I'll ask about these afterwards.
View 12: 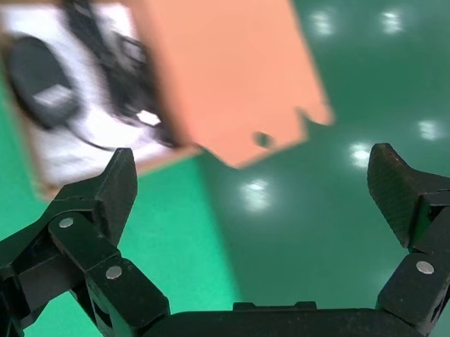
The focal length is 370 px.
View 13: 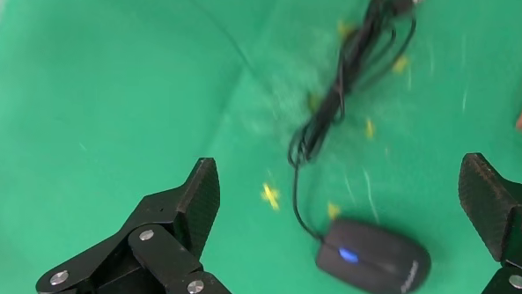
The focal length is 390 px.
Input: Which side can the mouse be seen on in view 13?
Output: right
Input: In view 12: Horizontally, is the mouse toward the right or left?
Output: left
